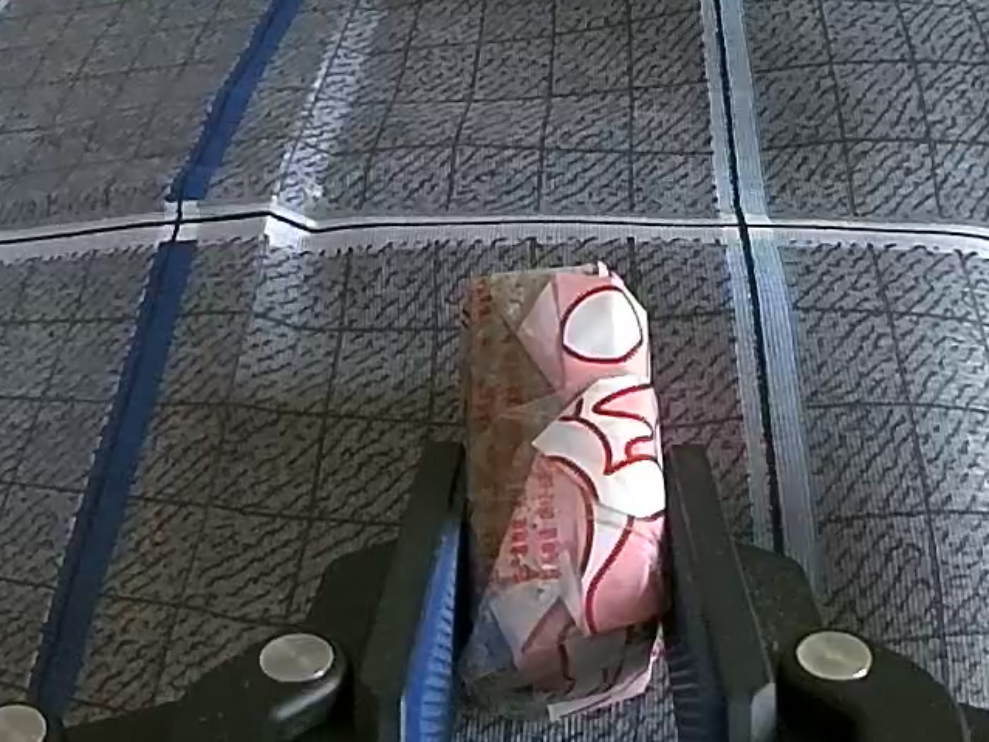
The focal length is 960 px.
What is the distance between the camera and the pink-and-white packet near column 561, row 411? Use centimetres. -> 10.6 centimeters
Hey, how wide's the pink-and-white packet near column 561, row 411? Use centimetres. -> 2.2 centimeters
